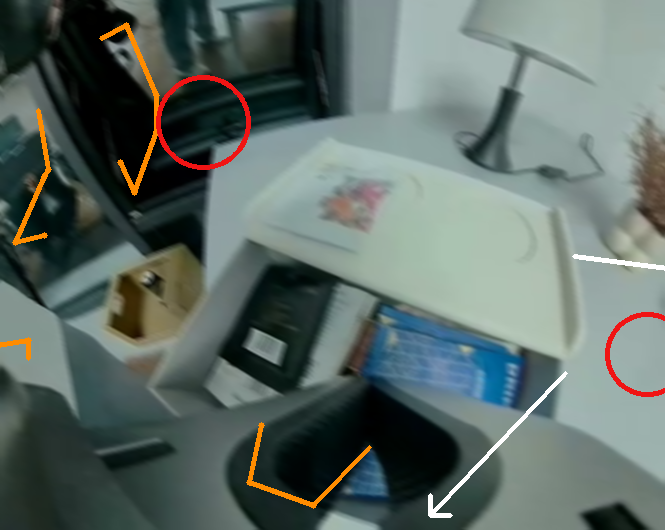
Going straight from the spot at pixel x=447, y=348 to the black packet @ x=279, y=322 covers 5 inches.
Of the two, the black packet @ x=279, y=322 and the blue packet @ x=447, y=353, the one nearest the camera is the blue packet.
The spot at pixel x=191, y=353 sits 6 inches from the camera.
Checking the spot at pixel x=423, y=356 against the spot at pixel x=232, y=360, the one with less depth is the spot at pixel x=423, y=356.
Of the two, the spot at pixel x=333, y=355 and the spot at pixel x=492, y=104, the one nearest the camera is the spot at pixel x=333, y=355.
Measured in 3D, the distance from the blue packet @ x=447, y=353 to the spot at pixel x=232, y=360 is 6 inches.
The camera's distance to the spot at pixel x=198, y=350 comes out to 6 inches.
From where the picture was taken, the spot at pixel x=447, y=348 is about 5 inches away.
